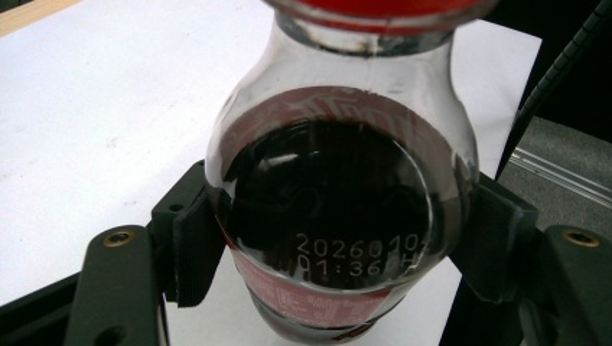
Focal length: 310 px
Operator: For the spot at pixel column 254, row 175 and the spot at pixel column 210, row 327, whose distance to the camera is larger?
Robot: the spot at pixel column 210, row 327
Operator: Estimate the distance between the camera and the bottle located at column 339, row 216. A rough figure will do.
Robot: 6 cm
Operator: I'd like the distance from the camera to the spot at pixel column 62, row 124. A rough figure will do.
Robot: 27 cm
